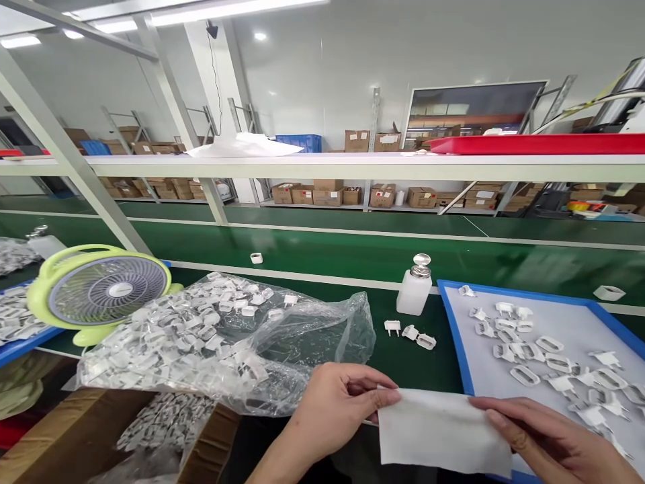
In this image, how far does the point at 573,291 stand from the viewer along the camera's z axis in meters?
0.933

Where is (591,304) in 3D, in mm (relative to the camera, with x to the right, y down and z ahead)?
(673, 208, 497)

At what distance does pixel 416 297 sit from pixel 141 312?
610mm

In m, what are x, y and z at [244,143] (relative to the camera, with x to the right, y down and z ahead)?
(-0.168, -0.282, 0.462)

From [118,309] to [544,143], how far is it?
98.4 cm

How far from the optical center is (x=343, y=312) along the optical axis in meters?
0.450

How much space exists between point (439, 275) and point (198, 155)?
6.208ft

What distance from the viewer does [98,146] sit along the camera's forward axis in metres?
3.711

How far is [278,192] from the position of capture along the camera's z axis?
3511mm

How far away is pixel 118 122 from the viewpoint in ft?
11.040

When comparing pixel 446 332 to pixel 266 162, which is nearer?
pixel 446 332

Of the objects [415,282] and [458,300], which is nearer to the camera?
[415,282]

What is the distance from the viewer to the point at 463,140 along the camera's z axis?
0.401 metres

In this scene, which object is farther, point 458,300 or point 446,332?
point 458,300

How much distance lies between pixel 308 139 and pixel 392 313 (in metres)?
3.226

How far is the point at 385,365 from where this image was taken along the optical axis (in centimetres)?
42.1

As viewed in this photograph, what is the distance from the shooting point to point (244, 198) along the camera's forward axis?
3905 millimetres

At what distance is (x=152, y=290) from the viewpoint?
548mm

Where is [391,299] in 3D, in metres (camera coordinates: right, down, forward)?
(0.179, 0.196, 0.538)

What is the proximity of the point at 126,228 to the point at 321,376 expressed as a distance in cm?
82.9

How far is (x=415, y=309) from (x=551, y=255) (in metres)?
1.629
